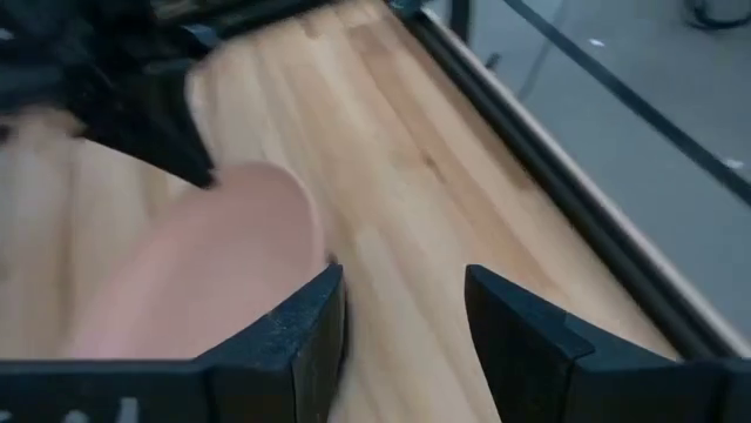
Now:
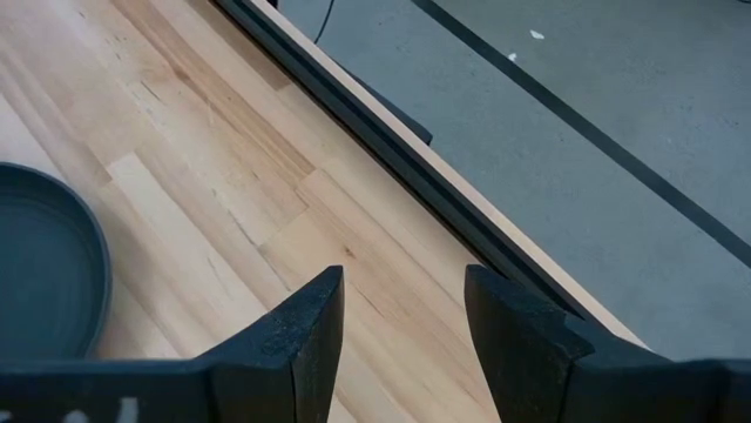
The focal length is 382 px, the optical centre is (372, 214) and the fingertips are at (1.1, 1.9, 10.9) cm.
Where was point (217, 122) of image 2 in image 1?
[451, 206]
